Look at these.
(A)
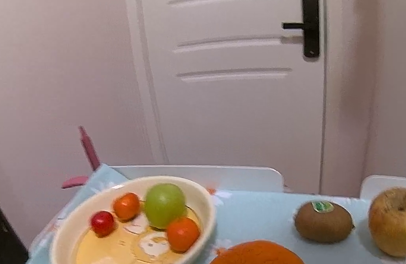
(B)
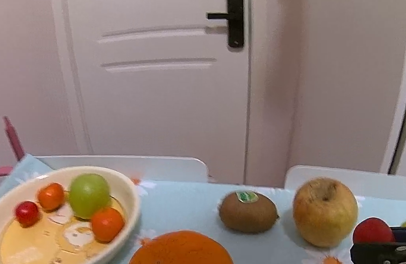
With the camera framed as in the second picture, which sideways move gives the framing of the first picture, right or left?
left

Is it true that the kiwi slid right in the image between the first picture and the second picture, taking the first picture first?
no

